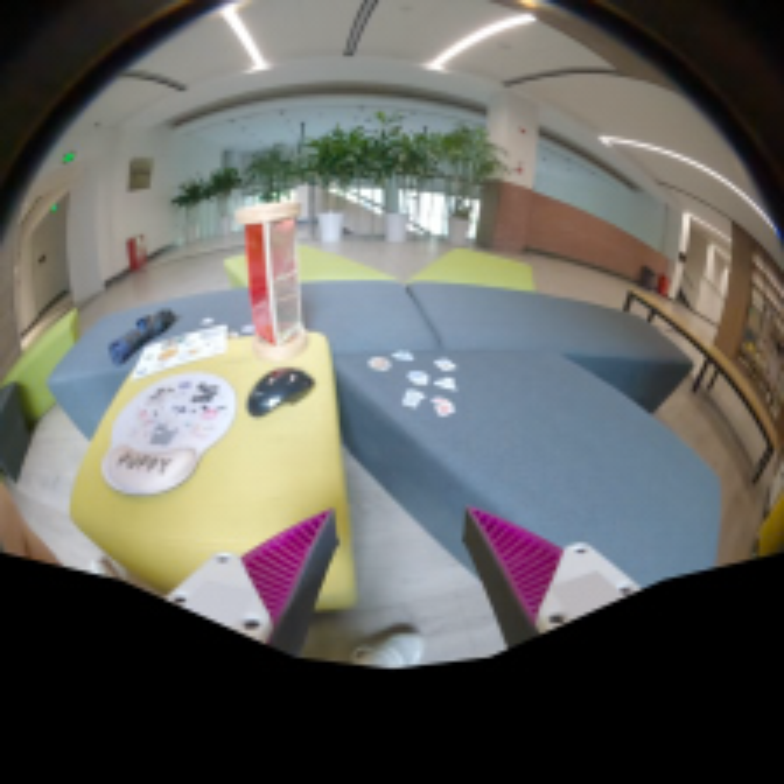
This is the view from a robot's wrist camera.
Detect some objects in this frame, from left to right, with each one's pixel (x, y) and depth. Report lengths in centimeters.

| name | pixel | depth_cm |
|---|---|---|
| green potted plant | [190, 194] | 414.8 |
| green potted plant | [222, 183] | 427.3 |
| red hourglass display stand | [274, 281] | 40.5 |
| black computer mouse | [281, 386] | 38.5 |
| green ottoman | [316, 264] | 111.2 |
| green potted plant | [337, 159] | 286.1 |
| small white card | [411, 397] | 49.0 |
| green potted plant | [467, 155] | 314.8 |
| green ottoman | [474, 267] | 124.7 |
| blue upholstered bench | [547, 446] | 40.2 |
| blue upholstered bench | [617, 348] | 75.5 |

